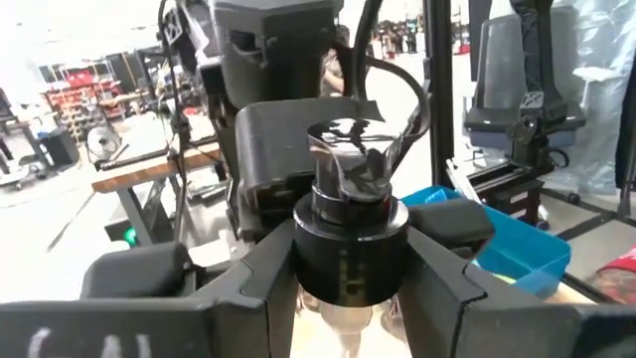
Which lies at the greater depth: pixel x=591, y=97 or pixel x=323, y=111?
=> pixel x=591, y=97
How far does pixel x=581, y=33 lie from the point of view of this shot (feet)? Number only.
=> 6.1
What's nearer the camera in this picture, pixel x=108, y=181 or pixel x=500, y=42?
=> pixel x=108, y=181
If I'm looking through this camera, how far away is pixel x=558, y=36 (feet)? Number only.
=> 6.2
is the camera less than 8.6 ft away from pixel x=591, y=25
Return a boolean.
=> true
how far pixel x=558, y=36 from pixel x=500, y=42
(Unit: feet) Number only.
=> 1.1
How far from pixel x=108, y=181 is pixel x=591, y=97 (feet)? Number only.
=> 8.8
